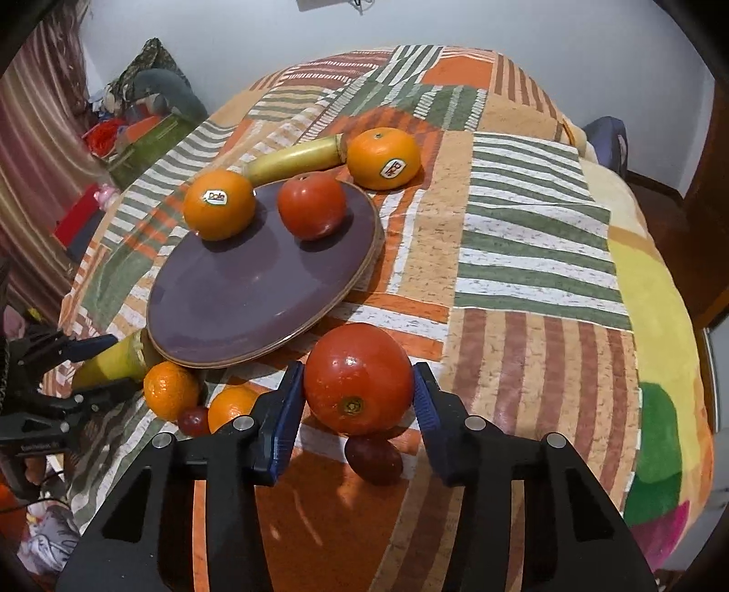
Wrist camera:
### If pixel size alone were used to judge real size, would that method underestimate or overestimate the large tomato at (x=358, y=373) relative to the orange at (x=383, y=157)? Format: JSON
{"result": "overestimate"}

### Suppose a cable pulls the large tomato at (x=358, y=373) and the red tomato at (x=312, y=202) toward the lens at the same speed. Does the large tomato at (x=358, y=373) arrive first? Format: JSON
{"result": "yes"}

